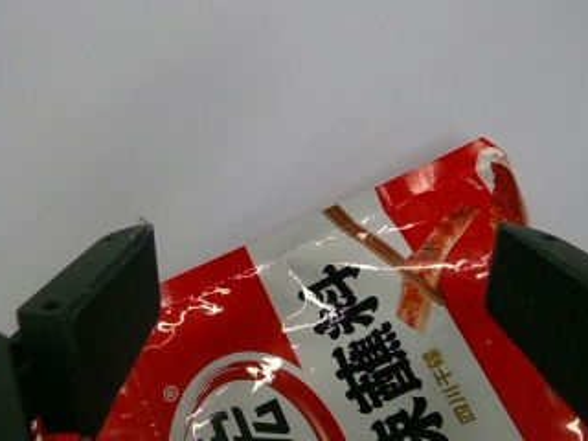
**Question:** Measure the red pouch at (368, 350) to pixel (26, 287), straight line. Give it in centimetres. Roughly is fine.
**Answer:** 15

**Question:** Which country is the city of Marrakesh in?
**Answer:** Morocco

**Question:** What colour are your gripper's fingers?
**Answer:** Your question is about my gripper fingers, and they are black.

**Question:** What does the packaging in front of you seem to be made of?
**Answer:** Glossy, flexible plastic film

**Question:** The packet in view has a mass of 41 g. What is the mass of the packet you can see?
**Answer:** 41 g

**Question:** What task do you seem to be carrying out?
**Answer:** I seem to be reaching down with an open gripper to pick up a packet.

